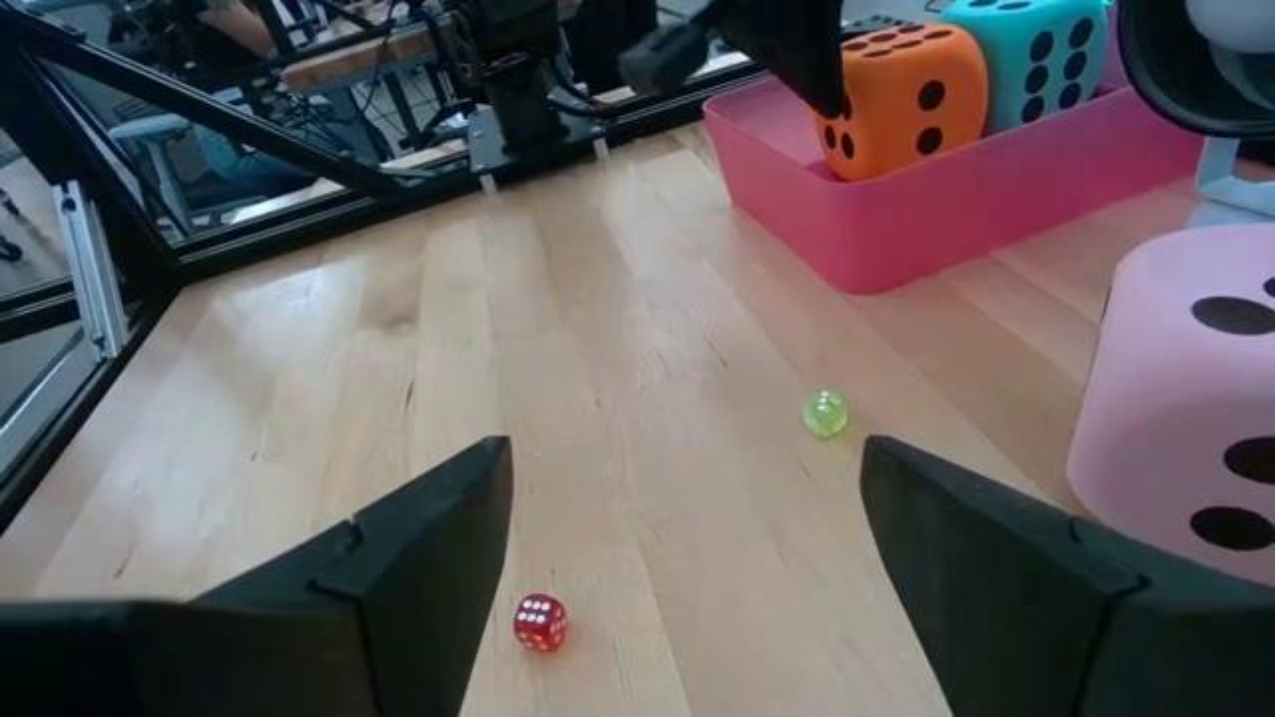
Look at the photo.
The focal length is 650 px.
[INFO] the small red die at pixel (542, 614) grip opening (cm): 1.8
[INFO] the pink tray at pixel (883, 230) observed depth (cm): 32.1
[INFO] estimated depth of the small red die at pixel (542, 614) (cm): 21.9
